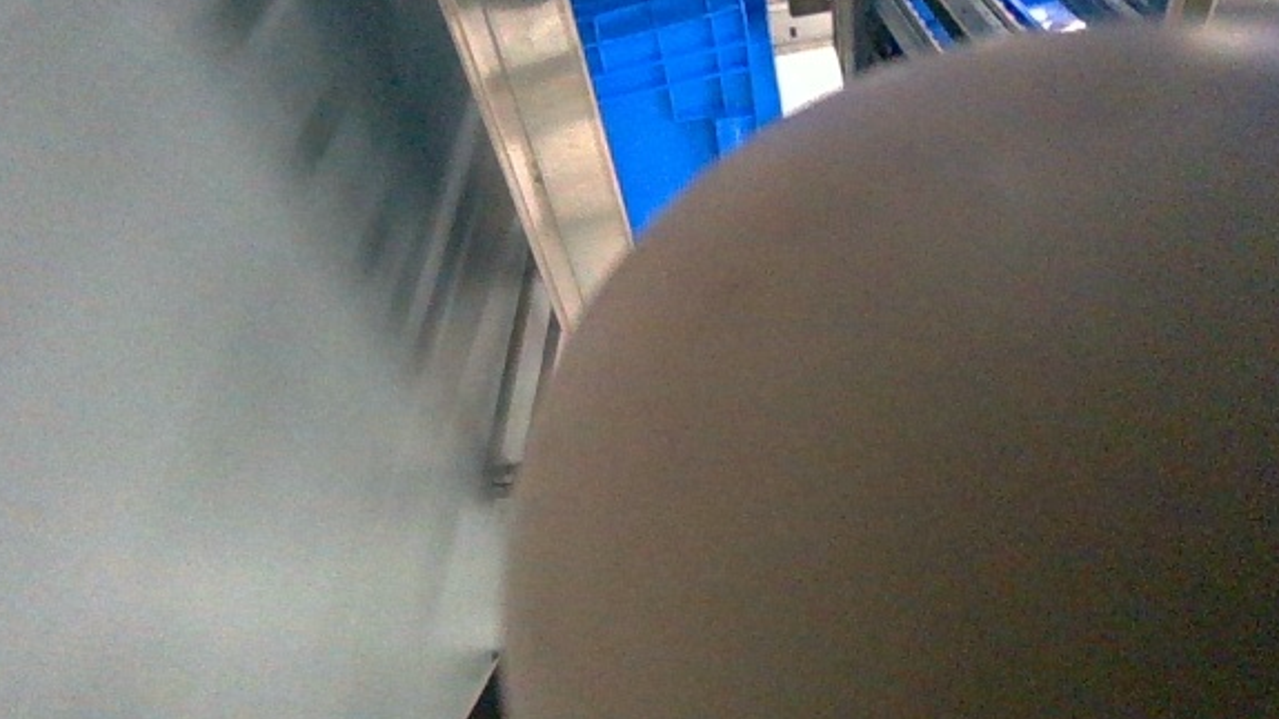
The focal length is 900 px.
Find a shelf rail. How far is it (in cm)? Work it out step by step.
Location: (501, 27)
Opposite edges: (462, 56), (573, 17)
Apparent size = √((573 - 462)² + (56 - 17)²) = 118 px
Physical size ≈ 9.8 cm
Depth = focal length × physical size / apparent size = 900 × 9.8 / 118 = 74.7 cm
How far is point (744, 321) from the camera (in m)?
0.077
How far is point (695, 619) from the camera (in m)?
0.072
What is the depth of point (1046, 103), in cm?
7.8
